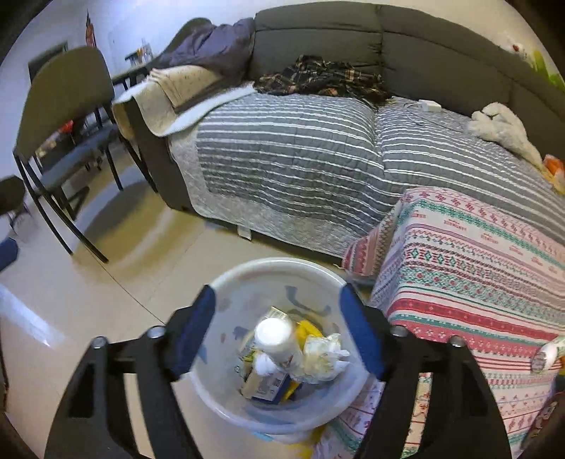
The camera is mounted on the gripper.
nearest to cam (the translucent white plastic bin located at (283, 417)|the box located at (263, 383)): The translucent white plastic bin.
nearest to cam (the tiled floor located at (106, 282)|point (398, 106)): Point (398, 106).
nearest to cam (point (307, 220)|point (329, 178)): Point (329, 178).
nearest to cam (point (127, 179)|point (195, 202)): Point (195, 202).
